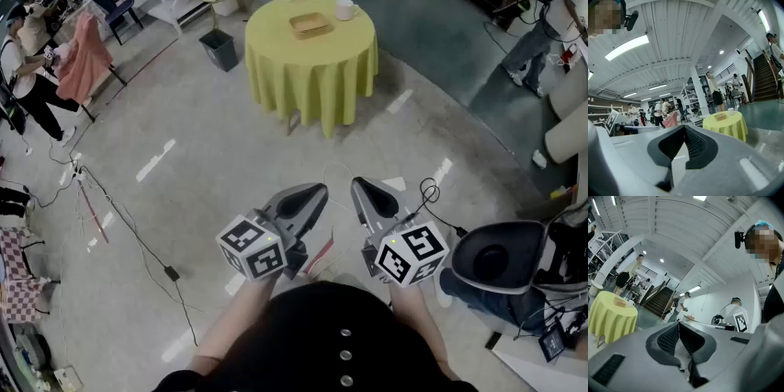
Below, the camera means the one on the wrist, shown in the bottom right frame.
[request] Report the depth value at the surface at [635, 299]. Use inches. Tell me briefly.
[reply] The distance between the lens and the surface at [635, 299] is 98.5 in.
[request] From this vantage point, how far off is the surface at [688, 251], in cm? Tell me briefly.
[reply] Measured from the camera, the surface at [688, 251] is 158.7 cm away.
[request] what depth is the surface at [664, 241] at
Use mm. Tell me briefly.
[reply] In this image, the depth of the surface at [664, 241] is roughly 1439 mm.
